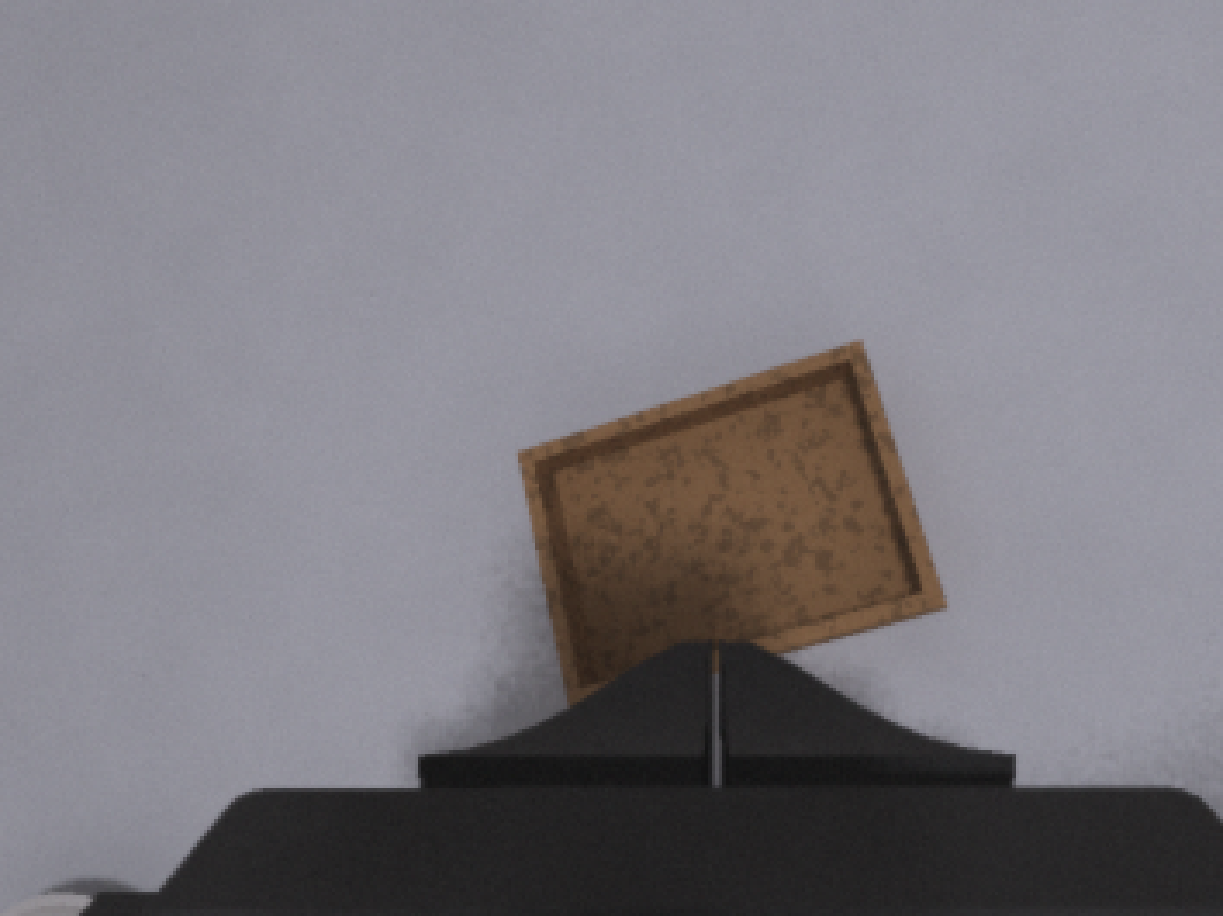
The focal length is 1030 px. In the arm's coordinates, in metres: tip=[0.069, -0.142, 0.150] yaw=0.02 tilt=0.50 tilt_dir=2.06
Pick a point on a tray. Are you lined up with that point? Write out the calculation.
Tray: at (730, 523)
Going straight down, the gripper lands at: (813, 680)
Offset right in the picture ≈ -0.022 m
Offset up in the picture ≈ 0.043 m
Picture right, in the arm's axes = (cos(yaw), sin(yaw)) = (cos(0.02), sin(0.02)) = (1.000, 0.020)
Picture up, in the arm's axes = (-sin(yaw), cos(yaw)) = (-0.020, 1.000)
Move = offset right · picture right + offset up · picture up = -0.022 · (1.000, 0.020) + 0.043 · (-0.020, 1.000) = (-0.023, 0.043) m
Target = tip + move = (0.069, -0.142) + (-0.023, 0.043) = (0.046, -0.099) m
Distance to move = √((-0.023)² + 0.043²) = 0.049 m
Lined up (within 0.02 m)? 0.049 ≥ 0.02, so no
